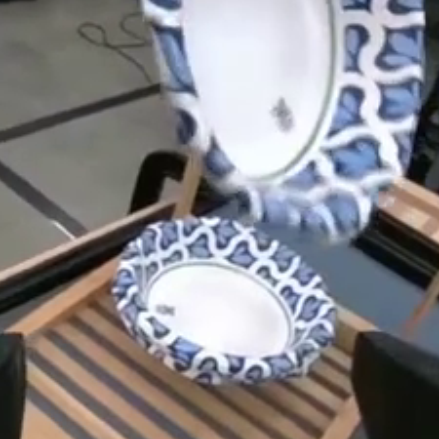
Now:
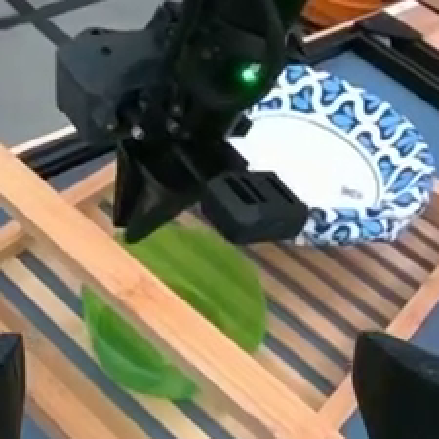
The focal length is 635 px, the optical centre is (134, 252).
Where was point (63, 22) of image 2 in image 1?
[1, 152]
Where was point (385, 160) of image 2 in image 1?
[287, 290]
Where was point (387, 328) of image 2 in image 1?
out of view
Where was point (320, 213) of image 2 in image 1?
[231, 353]
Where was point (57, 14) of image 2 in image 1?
out of view
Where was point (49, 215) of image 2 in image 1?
out of view
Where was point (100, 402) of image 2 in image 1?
out of view
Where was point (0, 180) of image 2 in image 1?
out of view
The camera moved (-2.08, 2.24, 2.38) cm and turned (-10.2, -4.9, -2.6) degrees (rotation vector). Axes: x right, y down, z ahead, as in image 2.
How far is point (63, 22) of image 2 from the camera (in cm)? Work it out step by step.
Match in image 1: (1, 152)
Lens distortion: small
With the camera's turn undone = (1, 152) rotated by (10.2, 4.9, 2.6) degrees = (60, 29)
Shift in y = 29 - 22 = 7 px, too small to triangulate
Estimated depth ~ 252.5 cm
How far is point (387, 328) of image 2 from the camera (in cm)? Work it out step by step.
Match in image 1: out of view, so can't triangulate
Estimated depth ~ 46.5 cm
